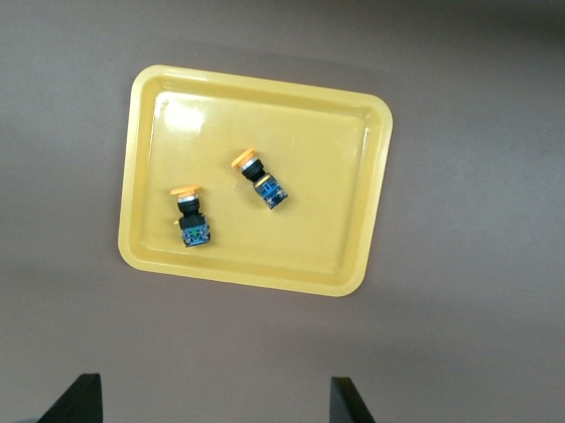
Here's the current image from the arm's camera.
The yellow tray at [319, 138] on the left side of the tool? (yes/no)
No.

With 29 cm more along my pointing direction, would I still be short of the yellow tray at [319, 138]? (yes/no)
Yes.

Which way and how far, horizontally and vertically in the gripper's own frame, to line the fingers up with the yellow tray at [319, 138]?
Right by 11.4 cm / up by 15.8 cm.

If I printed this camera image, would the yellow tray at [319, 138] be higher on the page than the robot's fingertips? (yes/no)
Yes.

